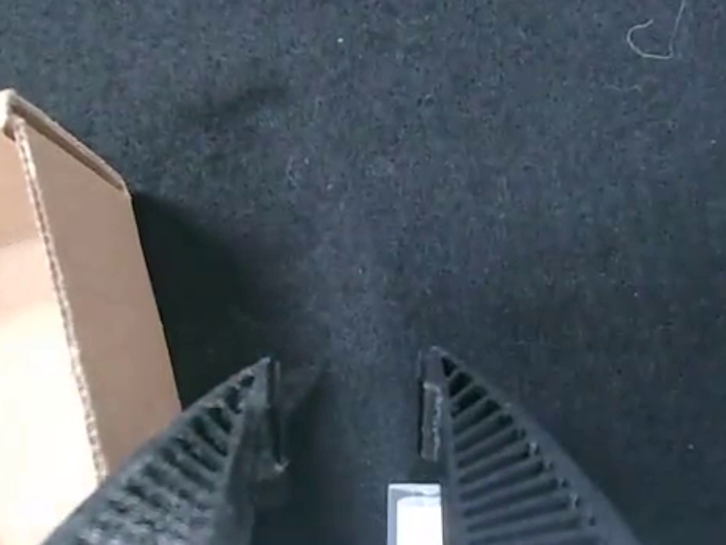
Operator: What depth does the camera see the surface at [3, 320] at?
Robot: 6.7 inches
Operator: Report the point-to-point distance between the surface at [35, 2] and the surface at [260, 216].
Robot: 3.4 inches
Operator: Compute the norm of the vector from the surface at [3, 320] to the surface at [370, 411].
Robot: 3.6 inches
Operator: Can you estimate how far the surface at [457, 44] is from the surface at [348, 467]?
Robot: 4.0 inches
